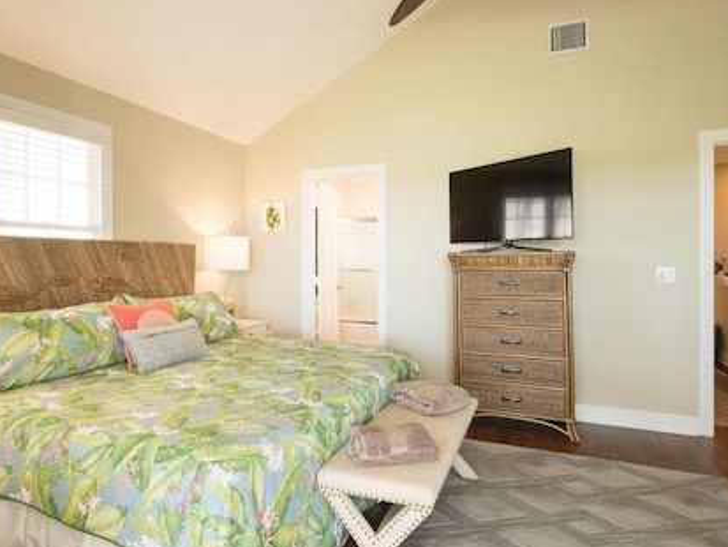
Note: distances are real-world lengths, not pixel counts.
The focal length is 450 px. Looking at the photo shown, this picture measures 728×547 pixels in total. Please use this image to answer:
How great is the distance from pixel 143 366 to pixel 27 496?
2.75 ft

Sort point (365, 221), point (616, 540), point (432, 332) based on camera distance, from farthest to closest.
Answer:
point (365, 221) → point (432, 332) → point (616, 540)

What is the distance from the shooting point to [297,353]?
9.28 ft

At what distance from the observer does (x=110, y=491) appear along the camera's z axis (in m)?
1.47

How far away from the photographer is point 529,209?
346 cm

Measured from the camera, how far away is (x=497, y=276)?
3351 mm

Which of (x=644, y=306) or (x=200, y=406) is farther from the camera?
(x=644, y=306)

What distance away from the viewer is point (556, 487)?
2.52 metres

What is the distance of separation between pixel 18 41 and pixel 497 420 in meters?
4.14

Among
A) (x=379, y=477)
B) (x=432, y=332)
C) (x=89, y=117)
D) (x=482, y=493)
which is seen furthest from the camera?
(x=432, y=332)

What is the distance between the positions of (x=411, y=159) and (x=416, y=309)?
1.35 metres

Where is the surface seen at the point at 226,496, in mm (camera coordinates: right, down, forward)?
(-402, 644, 1322)

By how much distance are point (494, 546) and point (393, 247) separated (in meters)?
2.57

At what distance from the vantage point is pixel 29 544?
1711 mm

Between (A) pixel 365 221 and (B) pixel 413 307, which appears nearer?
(B) pixel 413 307

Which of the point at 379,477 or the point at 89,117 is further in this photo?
the point at 89,117

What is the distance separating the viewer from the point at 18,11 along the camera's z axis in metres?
2.38

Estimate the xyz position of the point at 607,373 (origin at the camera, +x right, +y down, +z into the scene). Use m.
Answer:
(1.86, 0.75, 3.55)

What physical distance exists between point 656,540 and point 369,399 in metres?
1.37

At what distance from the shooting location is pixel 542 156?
3427 mm

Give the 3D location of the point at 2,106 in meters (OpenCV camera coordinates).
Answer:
(-2.16, -1.00, 2.59)

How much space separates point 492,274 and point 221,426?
234cm

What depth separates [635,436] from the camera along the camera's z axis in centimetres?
332
